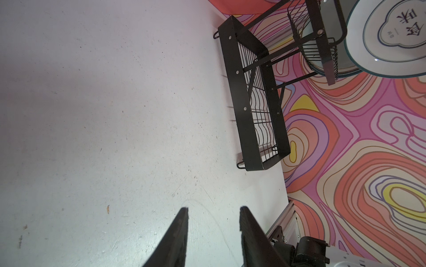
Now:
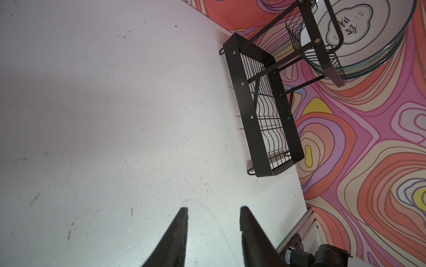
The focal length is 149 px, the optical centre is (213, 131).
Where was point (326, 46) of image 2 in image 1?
[328, 38]
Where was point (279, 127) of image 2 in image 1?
[269, 121]
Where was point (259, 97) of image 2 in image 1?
[252, 88]
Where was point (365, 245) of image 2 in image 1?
[337, 235]
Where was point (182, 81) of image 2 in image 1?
[173, 62]
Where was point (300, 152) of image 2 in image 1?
[286, 147]
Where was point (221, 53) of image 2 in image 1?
[215, 37]
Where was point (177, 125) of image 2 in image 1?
[165, 111]
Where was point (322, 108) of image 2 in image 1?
[309, 106]
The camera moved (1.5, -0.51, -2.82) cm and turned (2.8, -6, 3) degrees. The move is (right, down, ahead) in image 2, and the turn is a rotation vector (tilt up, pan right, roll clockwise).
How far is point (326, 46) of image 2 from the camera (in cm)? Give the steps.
Same point in image 1: (328, 38)
Lens distortion: small, but non-square pixels can throw off triangulation
Estimated depth ≈ 30.4 cm
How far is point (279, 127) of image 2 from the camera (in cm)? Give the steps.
Same point in image 1: (269, 121)
Lens distortion: small
With the camera's turn undone = (269, 121) rotated by (-2.8, 6, -3) degrees = (287, 125)
Shift in x = 287 - 279 = 8 px, too small to triangulate
Estimated depth ≈ 59.6 cm
